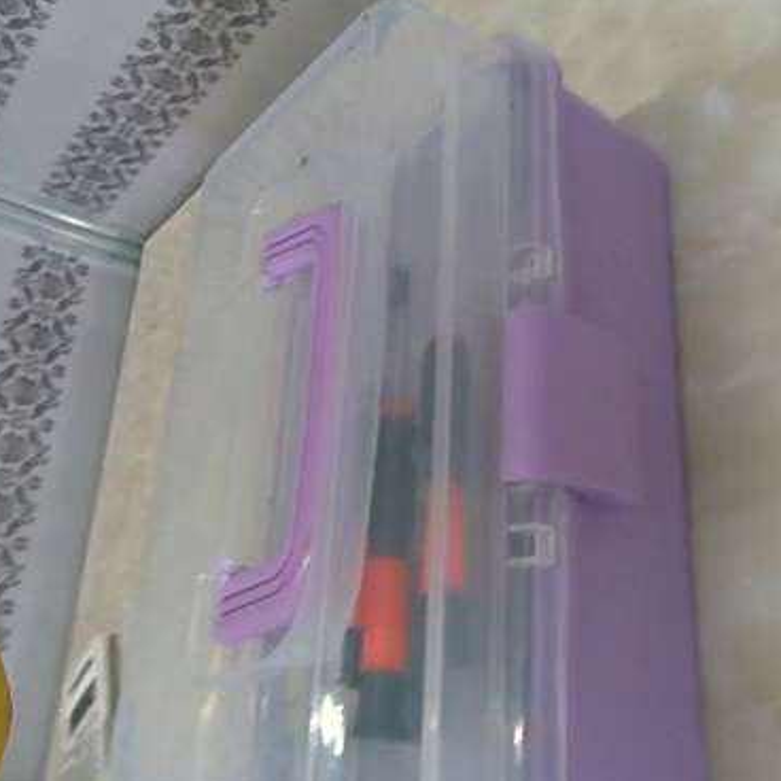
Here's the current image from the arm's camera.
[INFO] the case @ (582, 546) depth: 0.223 m
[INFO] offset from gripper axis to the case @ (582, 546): right: 0.045 m, down: 0.069 m
